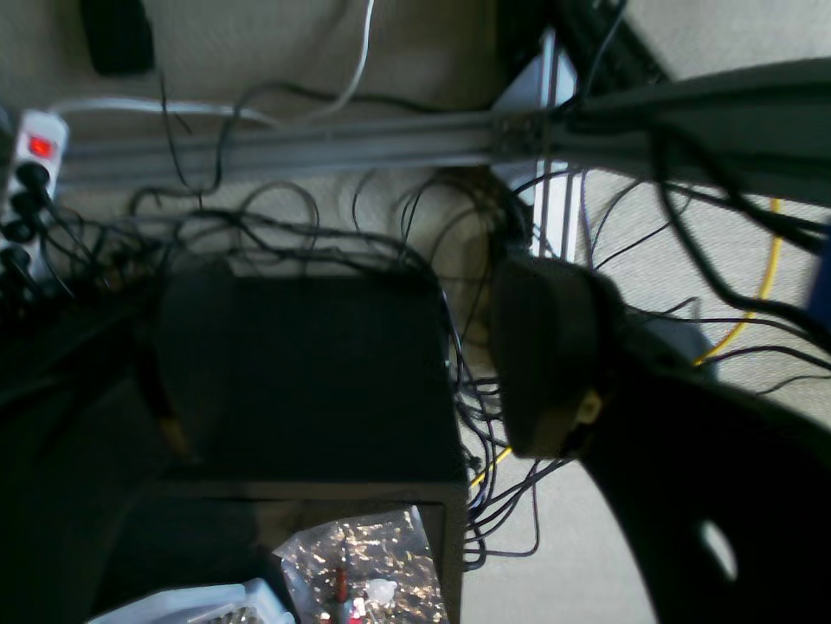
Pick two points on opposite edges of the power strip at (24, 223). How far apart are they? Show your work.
Real span ≈ 29.8 cm
Edges: (10, 322), (41, 112)
Span in pixels = √((41 − 10)² + (322 − 112)²) = 212 px
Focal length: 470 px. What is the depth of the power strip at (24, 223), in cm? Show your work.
Depth = focal length × real span ÷ span in pixels = 470 × 29.8 ÷ 212 = 66.1 cm
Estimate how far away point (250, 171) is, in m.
0.648
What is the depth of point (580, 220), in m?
0.703
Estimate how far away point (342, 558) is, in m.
0.304
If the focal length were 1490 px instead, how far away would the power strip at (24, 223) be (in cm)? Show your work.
Depth = focal length × real span ÷ span in pixels = 1490 × 29.8 ÷ 212 = 209.4 cm
